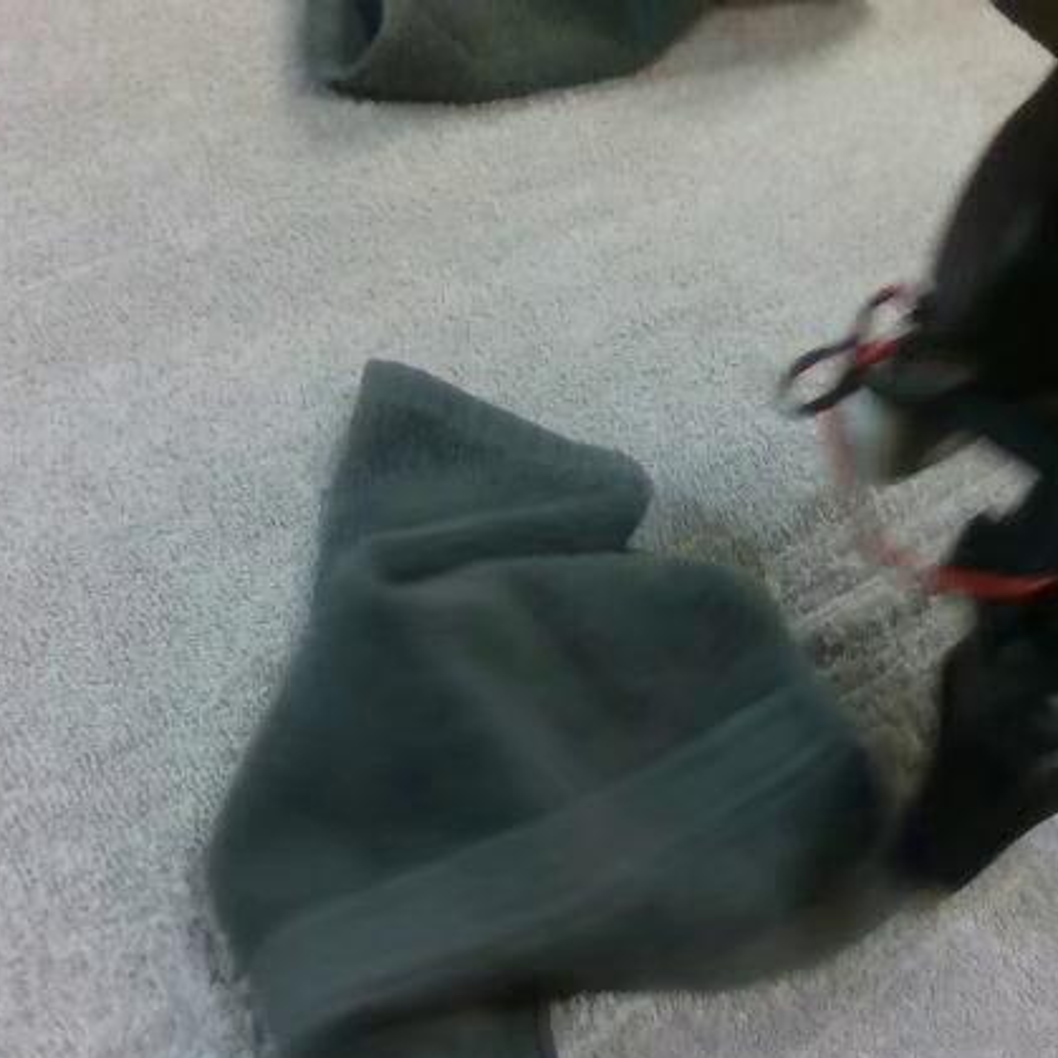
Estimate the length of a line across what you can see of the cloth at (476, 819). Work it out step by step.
Real size ≈ 16.3 cm
Opposite edges: (253, 746), (841, 938)
Size in the image = √((841 - 253)² + (938 - 746)²) = 619 px
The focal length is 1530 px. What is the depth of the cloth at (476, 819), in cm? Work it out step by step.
Distance = focal length × real size / size in the image = 1530 × 16.3 / 619 = 40.3 cm
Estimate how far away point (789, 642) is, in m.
0.462
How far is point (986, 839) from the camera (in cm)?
39.0
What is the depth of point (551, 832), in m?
0.399
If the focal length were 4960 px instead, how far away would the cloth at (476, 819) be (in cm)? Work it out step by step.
Distance = focal length × real size / size in the image = 4960 × 16.3 / 619 = 130.6 cm
